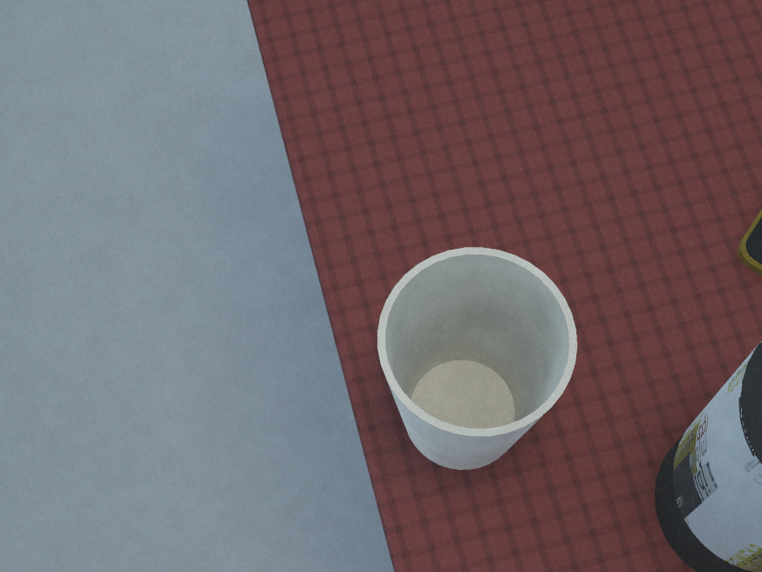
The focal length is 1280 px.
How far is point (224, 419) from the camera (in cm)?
141.5
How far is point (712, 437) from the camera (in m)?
0.475
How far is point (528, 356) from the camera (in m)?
0.554
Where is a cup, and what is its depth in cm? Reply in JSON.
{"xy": [474, 353], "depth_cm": 58.9}
